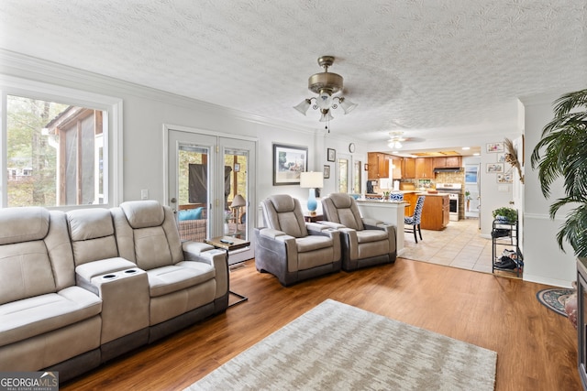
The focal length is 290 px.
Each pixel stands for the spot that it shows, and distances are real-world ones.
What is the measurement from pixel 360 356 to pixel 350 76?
2483 millimetres

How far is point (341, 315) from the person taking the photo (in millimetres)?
2785

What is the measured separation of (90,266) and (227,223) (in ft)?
6.88

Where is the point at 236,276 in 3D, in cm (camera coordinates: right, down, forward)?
(-78, 110, 396)

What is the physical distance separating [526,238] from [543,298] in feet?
2.58

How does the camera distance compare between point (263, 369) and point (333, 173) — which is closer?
point (263, 369)

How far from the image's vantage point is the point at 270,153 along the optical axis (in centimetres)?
502

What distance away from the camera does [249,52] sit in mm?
2389

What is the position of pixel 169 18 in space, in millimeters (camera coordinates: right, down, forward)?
(-811, -1155, 1896)

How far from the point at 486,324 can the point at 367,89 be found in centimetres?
263

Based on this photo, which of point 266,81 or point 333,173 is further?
point 333,173

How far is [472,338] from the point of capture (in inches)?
94.9

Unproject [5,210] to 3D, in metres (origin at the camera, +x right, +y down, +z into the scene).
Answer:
(-2.23, 0.11, 2.25)

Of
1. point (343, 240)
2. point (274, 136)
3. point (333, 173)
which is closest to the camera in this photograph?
point (343, 240)

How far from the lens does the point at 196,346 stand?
229 cm

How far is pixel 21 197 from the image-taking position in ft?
8.59

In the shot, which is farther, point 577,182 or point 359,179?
point 359,179

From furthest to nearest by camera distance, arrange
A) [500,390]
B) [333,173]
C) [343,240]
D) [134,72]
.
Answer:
[333,173] > [343,240] > [134,72] > [500,390]

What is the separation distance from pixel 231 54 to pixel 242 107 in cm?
173

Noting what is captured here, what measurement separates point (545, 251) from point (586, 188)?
6.20ft

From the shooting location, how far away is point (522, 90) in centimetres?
327

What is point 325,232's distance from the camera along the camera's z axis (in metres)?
4.09

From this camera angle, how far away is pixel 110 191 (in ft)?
10.2
